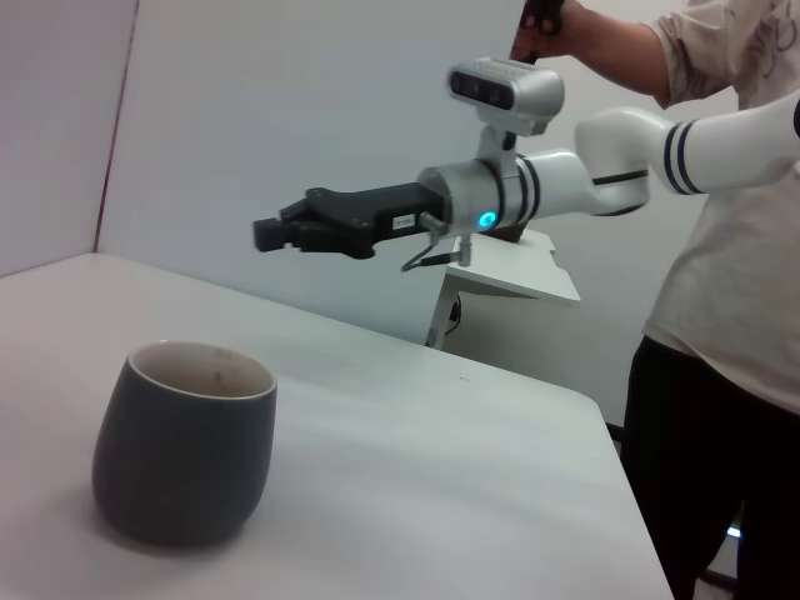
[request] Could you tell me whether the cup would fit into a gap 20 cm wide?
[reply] Yes.
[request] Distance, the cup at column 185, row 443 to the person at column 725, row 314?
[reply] Roughly 66.6 cm.
